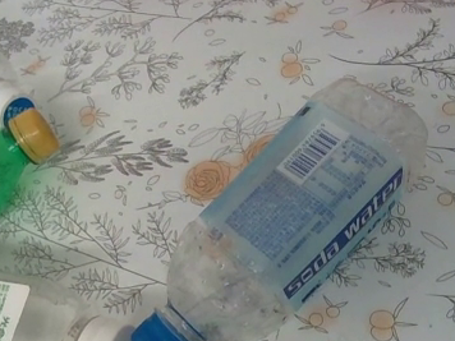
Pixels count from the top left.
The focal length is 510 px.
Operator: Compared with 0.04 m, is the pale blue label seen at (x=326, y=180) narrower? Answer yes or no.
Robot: no
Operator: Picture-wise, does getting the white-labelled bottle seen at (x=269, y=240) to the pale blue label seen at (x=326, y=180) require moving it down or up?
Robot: up
